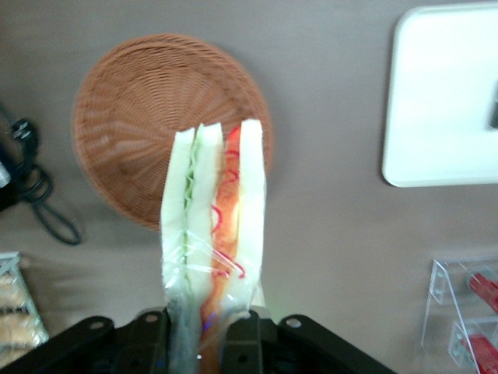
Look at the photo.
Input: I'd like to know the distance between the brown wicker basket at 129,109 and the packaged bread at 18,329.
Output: approx. 19.9 inches
